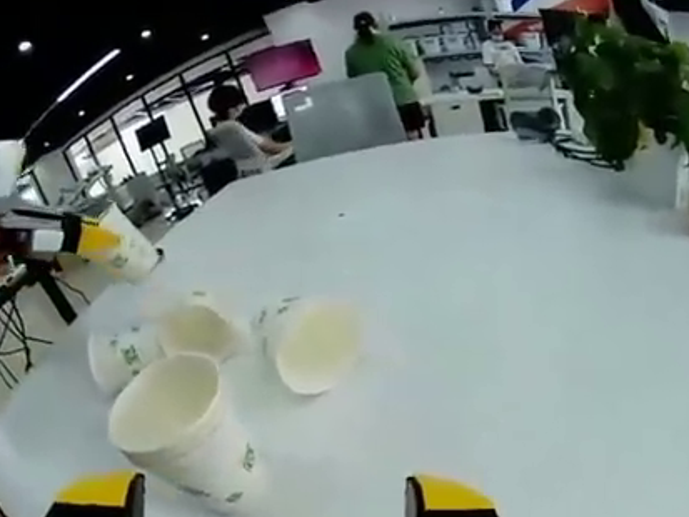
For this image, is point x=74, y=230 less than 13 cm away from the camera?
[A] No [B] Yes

A

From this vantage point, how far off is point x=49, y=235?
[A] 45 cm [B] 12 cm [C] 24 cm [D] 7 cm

C

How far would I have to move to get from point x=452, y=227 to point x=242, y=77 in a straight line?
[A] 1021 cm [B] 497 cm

B

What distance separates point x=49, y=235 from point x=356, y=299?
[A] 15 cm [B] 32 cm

B

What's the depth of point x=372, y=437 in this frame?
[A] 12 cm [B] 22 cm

B

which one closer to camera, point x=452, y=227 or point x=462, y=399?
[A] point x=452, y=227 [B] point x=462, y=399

B

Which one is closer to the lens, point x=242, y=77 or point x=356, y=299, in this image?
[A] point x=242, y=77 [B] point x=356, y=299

B

